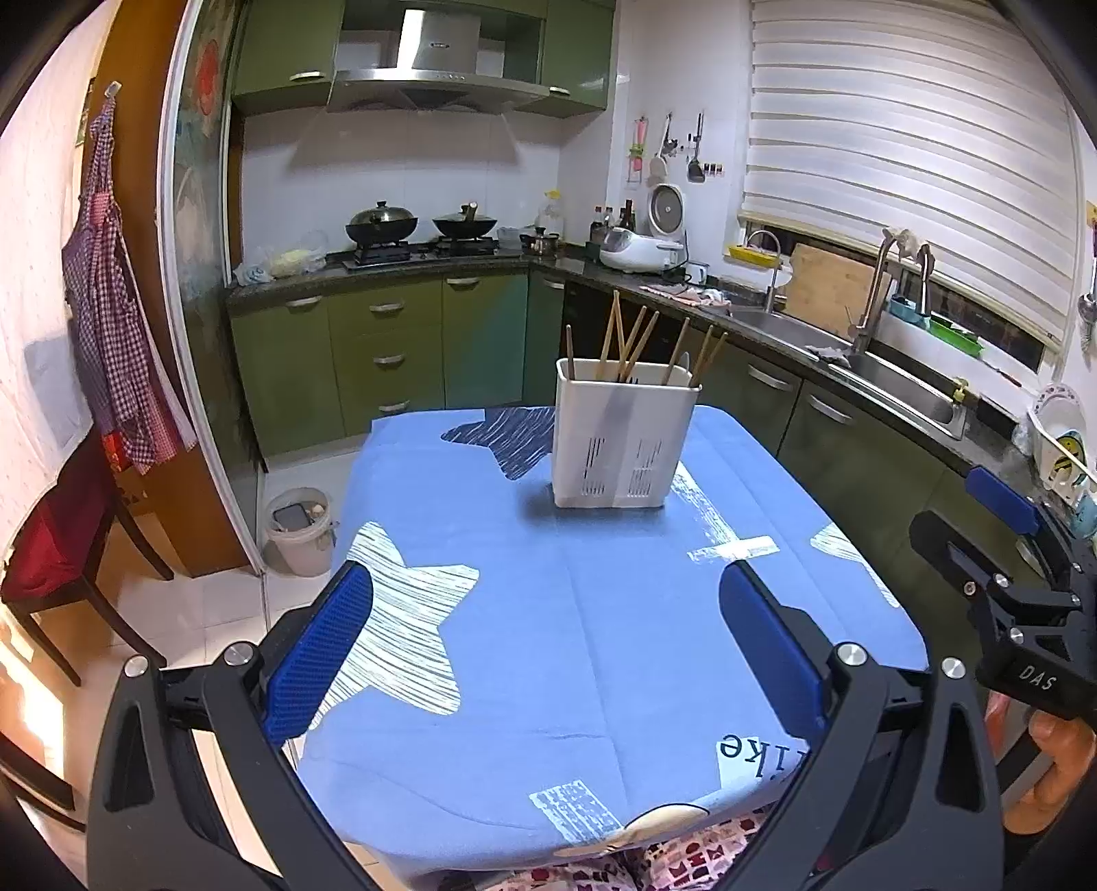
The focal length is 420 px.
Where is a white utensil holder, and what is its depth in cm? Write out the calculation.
Location: (618, 437)
Edge pixels: (554, 432), (684, 439)
Apparent span = √((684 - 554)² + (439 - 432)²) = 130 px
True span ≈ 14.0 cm
Depth = focal length × true span / apparent span = 420 × 14.0 / 130 = 45.2 cm
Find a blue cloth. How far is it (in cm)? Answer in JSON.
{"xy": [588, 694], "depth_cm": 28.7}
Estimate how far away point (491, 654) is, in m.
0.314
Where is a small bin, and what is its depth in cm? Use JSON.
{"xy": [306, 552], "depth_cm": 112.5}
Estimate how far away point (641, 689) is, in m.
0.291
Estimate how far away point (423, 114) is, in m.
1.550
